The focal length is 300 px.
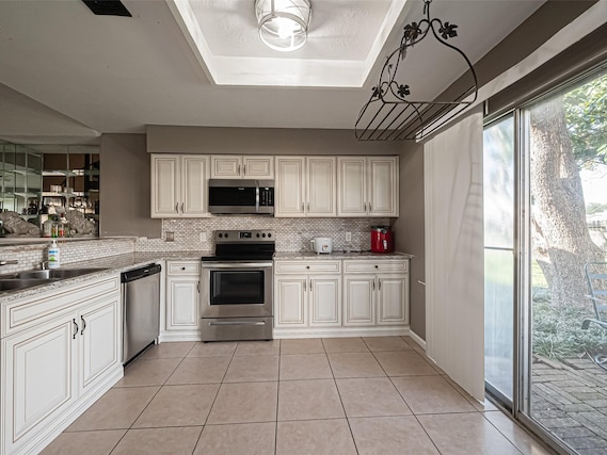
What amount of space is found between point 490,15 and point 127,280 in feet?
10.5

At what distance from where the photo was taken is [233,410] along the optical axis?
6.72 ft

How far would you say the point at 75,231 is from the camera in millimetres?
3565

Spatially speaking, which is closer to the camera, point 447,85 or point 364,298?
point 447,85

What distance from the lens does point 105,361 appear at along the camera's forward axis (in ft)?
7.51

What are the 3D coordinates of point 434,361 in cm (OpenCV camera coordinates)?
(120, 122, 273)

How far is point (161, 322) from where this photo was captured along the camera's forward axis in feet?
10.9

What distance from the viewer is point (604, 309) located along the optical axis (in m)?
1.43

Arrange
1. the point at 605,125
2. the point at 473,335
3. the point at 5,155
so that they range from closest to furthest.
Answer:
the point at 605,125 → the point at 473,335 → the point at 5,155

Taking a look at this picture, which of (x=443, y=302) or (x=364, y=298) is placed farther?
(x=364, y=298)

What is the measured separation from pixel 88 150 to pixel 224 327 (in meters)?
2.81

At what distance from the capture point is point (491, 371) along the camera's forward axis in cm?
223

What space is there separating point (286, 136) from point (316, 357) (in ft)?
8.01

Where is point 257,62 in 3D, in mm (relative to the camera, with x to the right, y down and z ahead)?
(-367, -1329, 2414)

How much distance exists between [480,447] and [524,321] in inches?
30.7

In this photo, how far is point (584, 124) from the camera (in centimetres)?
152

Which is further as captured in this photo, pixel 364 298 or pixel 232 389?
pixel 364 298

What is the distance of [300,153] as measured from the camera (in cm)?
360

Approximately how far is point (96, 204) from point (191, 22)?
2.90 m

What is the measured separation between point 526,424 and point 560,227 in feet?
4.00

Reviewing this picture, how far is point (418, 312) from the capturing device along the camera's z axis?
322 cm

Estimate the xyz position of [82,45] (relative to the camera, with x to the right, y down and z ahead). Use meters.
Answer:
(-1.42, -1.18, 1.95)

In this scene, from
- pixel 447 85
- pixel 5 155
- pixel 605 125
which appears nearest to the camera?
pixel 605 125
